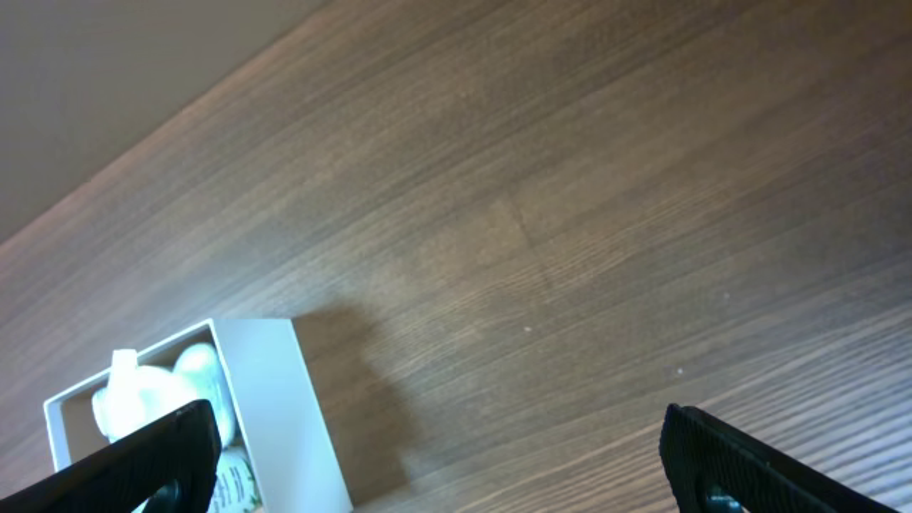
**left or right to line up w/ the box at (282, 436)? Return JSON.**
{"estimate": "left"}

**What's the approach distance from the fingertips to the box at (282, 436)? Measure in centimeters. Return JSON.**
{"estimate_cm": 20.2}

